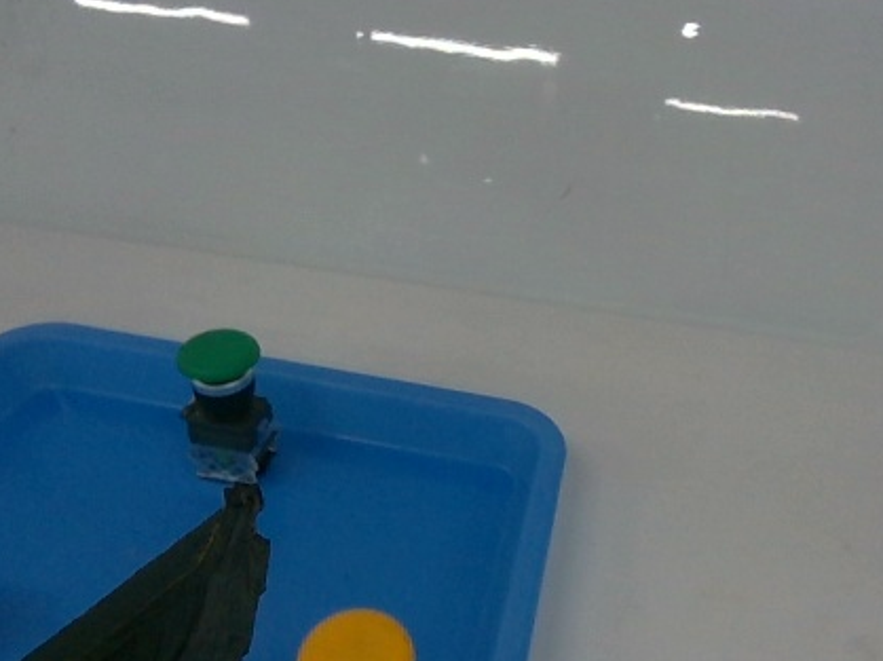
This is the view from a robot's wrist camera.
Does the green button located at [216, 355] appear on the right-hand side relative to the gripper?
No
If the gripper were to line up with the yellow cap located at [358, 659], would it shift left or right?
Left
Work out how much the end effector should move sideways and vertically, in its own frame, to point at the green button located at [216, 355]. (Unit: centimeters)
Left 16.2 centimeters and down 13.2 centimeters
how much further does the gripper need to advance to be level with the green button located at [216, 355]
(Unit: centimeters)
~26.4 centimeters
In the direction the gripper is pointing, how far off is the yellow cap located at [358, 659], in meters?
~0.112 meters
